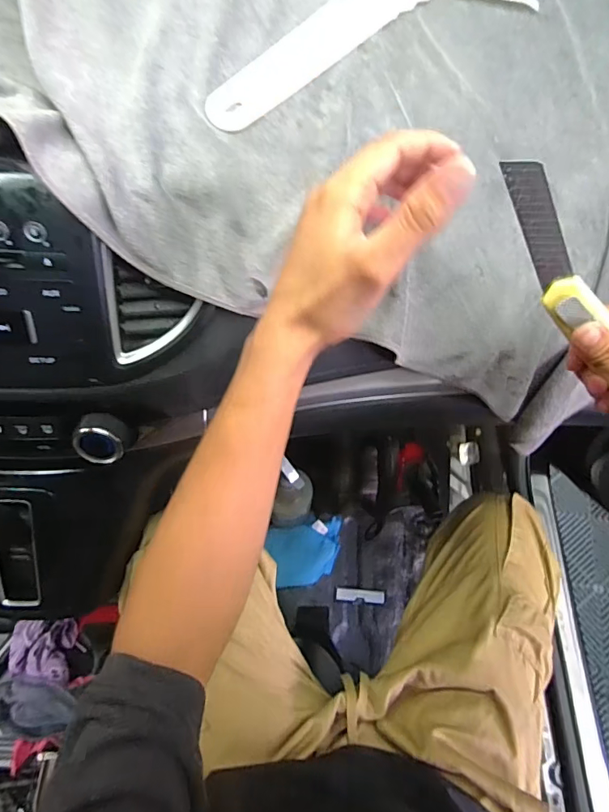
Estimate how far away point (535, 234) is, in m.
0.25
